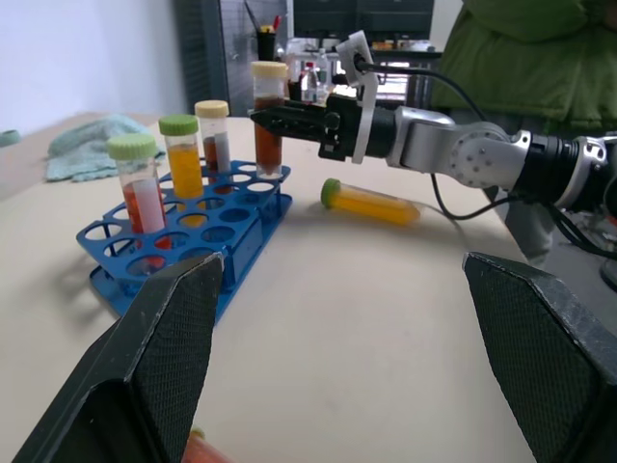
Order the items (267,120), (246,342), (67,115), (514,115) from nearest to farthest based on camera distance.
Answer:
(246,342) < (267,120) < (67,115) < (514,115)

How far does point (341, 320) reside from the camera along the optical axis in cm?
28.4

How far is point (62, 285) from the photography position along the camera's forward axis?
1.034 feet

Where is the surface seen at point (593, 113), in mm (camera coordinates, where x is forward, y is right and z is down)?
(835, 630, -267)

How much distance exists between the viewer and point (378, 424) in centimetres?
21.0

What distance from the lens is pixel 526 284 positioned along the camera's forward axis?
0.07 metres

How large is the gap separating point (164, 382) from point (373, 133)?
1.112 ft

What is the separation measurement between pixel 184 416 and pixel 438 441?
176 mm

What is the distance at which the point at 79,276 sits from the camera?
327mm

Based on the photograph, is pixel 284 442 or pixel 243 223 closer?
pixel 284 442

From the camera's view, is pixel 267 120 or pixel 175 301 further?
pixel 267 120

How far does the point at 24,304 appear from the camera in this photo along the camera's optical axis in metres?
0.30

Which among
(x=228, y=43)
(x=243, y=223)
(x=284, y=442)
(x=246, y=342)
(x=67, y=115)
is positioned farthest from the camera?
(x=228, y=43)

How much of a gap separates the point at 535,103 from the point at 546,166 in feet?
2.17

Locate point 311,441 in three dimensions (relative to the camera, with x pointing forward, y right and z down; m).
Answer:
(0.201, 0.001, 0.111)

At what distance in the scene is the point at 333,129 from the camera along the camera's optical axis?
1.200 ft

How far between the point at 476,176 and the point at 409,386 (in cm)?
22.0

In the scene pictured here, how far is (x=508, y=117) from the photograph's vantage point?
944mm

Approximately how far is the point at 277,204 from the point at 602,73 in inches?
33.87

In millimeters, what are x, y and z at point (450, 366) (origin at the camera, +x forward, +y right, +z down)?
(247, 92, 87)

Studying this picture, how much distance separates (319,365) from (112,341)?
20.0 cm

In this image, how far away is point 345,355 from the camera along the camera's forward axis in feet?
0.83
